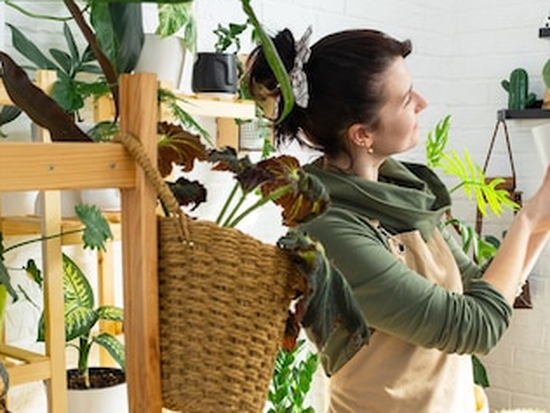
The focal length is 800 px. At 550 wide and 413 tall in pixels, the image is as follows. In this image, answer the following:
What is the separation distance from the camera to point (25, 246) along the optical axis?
5.56 ft

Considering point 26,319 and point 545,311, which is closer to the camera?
point 26,319

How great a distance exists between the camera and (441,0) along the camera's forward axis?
2.75 meters

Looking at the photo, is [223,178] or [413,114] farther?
[223,178]

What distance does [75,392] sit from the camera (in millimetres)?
1564

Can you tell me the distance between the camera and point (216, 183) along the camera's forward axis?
2096 millimetres

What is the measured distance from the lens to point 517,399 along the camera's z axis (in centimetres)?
273

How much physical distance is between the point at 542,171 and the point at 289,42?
1.67m

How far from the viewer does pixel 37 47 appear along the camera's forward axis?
1.65 meters

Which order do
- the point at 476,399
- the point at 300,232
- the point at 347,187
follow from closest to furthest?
the point at 300,232
the point at 347,187
the point at 476,399

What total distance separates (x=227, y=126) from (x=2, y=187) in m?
1.45

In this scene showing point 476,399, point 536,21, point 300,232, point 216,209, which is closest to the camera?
point 300,232

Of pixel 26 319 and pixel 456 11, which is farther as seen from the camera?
pixel 456 11

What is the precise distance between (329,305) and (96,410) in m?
0.97

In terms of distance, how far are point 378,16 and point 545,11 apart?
555 millimetres

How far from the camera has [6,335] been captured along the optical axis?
1703mm

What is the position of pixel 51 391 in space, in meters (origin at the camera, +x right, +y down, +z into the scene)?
(-0.39, 0.32, 1.42)

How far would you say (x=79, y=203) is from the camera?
1604 millimetres

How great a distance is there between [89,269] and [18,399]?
319 mm

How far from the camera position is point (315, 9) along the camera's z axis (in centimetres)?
231

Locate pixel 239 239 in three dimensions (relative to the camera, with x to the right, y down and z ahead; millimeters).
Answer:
(-31, 29, 700)

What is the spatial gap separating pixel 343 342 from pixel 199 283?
2.00 feet

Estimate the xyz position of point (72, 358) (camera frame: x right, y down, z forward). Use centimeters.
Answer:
(-45, 33, 180)
